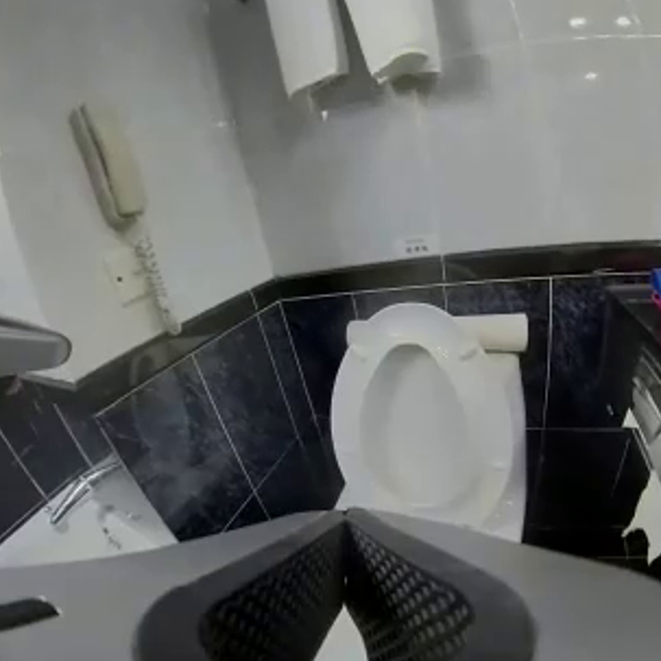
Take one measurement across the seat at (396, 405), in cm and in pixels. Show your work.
Actual size ≈ 34.9 cm
Endpoints: (332, 391), (515, 431)
Size in pixels = sqrt((515 - 332)^2 + (431 - 391)^2) = 187 px
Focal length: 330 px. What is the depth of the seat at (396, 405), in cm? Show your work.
Distance from the camera = focal length * actual size / size in pixels = 330 * 34.9 / 187 = 61.6 cm
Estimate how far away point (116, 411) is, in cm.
49.3
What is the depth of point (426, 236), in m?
0.704
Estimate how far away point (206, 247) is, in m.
0.692
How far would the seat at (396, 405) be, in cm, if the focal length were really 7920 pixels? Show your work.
Distance from the camera = focal length * actual size / size in pixels = 7920 * 34.9 / 187 = 1478.1 cm
